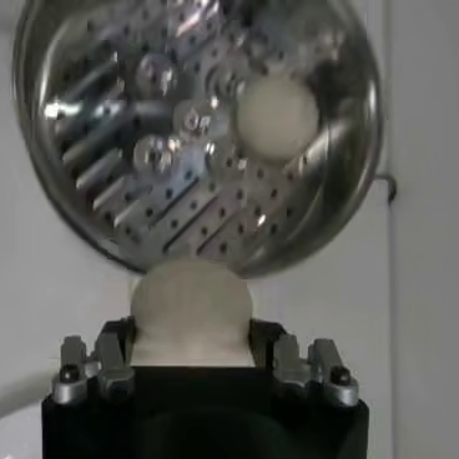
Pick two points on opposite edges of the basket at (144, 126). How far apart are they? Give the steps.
Real size ≈ 28.2 cm
Opposite edges: (24, 139), (381, 139)
Size in the image = 381 - 24 = 357 px
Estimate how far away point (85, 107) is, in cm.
35.5
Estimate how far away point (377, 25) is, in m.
0.630
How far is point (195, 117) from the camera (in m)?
0.375
